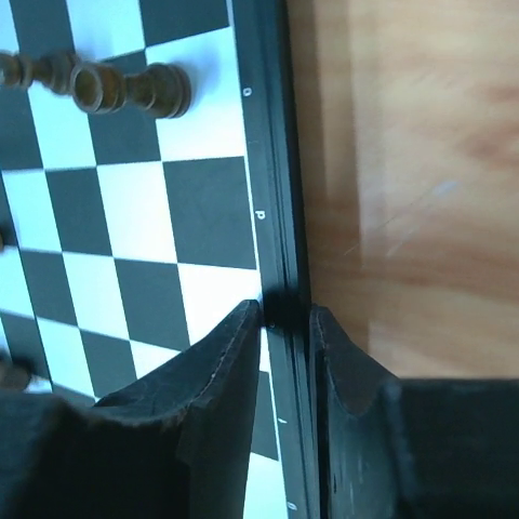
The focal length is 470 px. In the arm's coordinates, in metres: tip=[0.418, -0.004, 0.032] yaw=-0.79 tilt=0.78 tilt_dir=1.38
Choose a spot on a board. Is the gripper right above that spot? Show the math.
Board: at (143, 205)
Spot straight below the gripper: (296, 305)
Gap right in the picture ≈ -0.074 m
Gap up in the picture ≈ 0.029 m
Picture right, in the arm's axes = (cos(yaw), sin(yaw)) = (cos(-0.79), sin(-0.79)) = (0.704, -0.710)
Picture up, in the arm's axes = (-sin(yaw), cos(yaw)) = (0.710, 0.704)
Move = gap right × picture right + gap up × picture up = -0.074 × (0.704, -0.710) + 0.029 × (0.710, 0.704) = (-0.032, 0.073) m
New position = tip + move = (0.418, -0.004) + (-0.032, 0.073) = (0.386, 0.069) m
Length of the move = √((-0.032)² + 0.073²) = 0.080 m
Lined up (within 0.02 m)? 0.080 ≥ 0.02, so no
